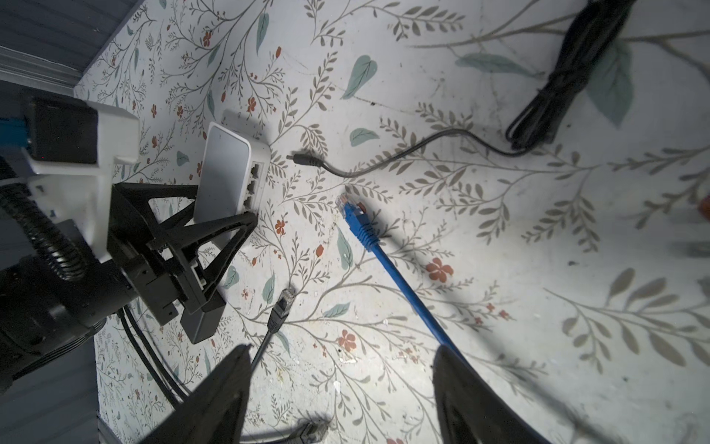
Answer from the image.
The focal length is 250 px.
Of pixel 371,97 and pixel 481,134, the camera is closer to pixel 481,134.
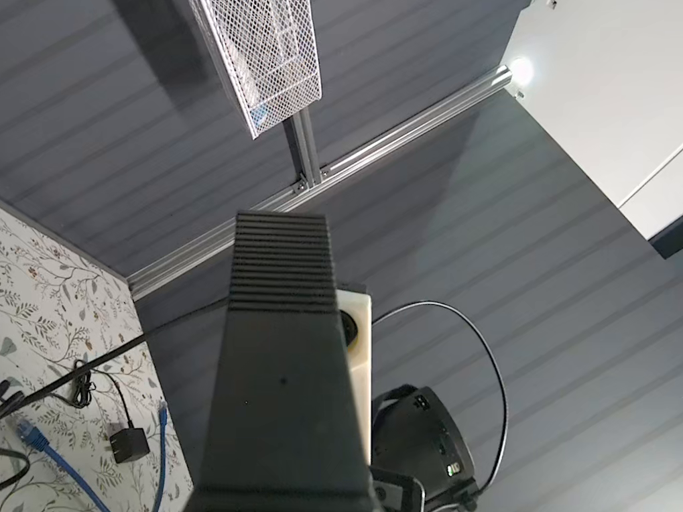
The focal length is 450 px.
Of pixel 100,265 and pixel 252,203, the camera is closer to pixel 100,265.
